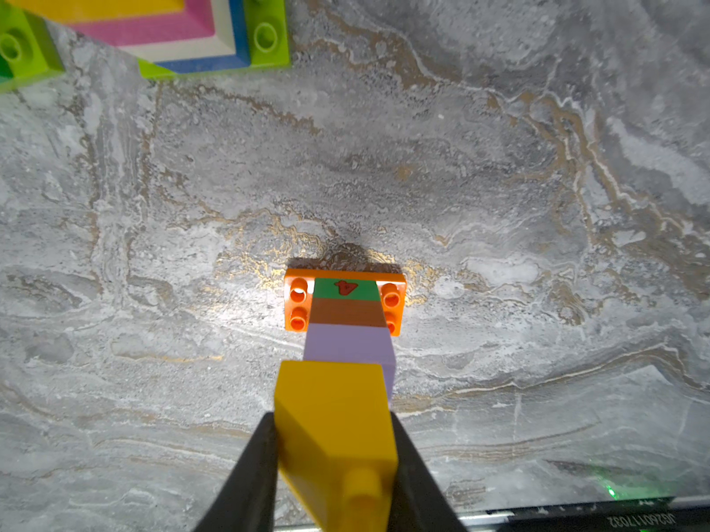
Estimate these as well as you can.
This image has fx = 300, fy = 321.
6 inches — is the spot at (203, 45) closer than that to the camera? Write 1 for yes and 0 for no.
1
I'd like to know how much farther the spot at (601, 307) is than the spot at (275, 41) from where the camera is. Answer in inches. Reply in plain English.
Roughly 2.6 inches.
Can you tell how far the spot at (369, 403) is from the camera in inches? Reply in plain English.
Roughly 3.2 inches.
Is the spot at (290, 33) less than 9 inches out from the lens? Write 1 for yes and 0 for no.
1
What is the direct line distance between the spot at (290, 33) and the spot at (203, 45) in inches? Reply in plain English.
~1.9 inches
